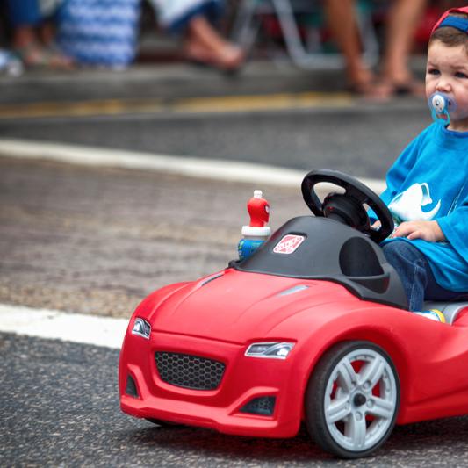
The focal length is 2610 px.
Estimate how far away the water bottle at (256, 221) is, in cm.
760.5
